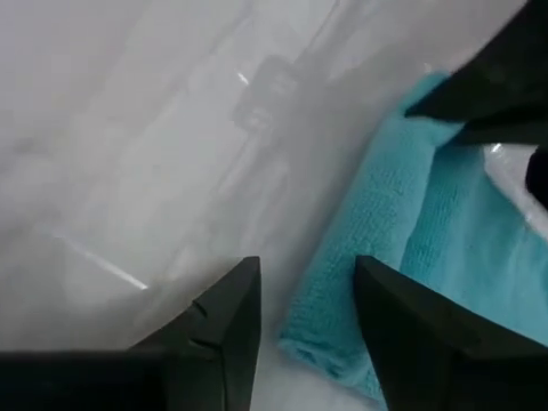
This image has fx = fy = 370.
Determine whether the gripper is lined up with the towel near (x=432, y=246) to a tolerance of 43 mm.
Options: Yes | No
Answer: No
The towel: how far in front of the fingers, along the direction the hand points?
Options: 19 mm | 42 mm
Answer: 42 mm
